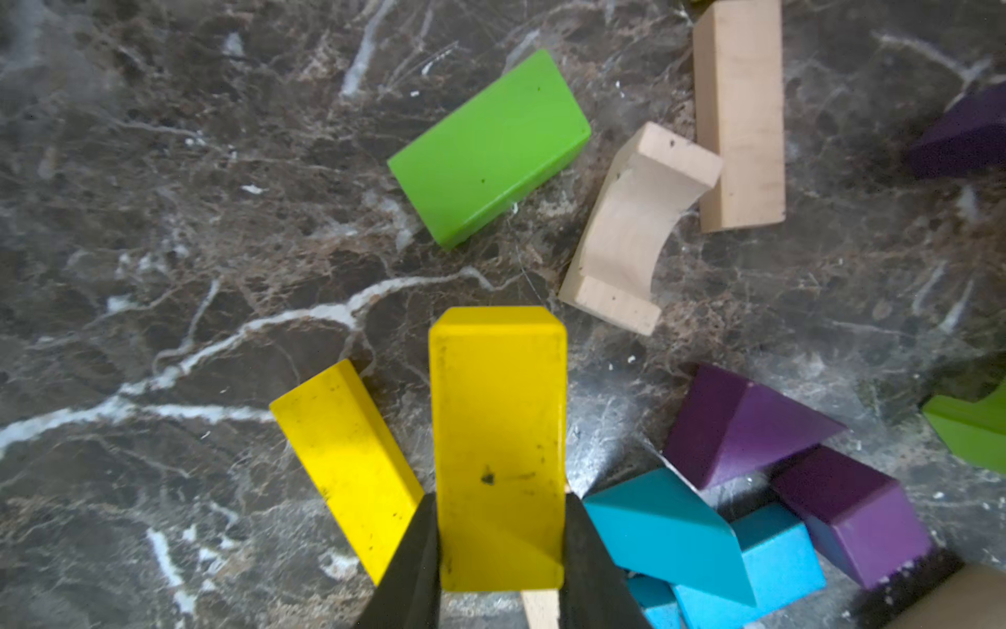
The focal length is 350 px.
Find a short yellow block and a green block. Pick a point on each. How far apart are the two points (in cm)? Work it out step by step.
Short yellow block: pixel (498, 350), depth ≈ 7.1 cm
Green block: pixel (515, 134), depth ≈ 11.1 cm
Difference in the image plane ≈ 6.0 cm
Depth difference = 11.1 - 7.1 = 4.0 cm
Distance = √(difference in the image plane² + depth difference²) = √(6.0² + 4.0²) = 7.2 cm
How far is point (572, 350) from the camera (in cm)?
14.8
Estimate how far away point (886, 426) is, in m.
0.155
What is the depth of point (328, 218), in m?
0.140
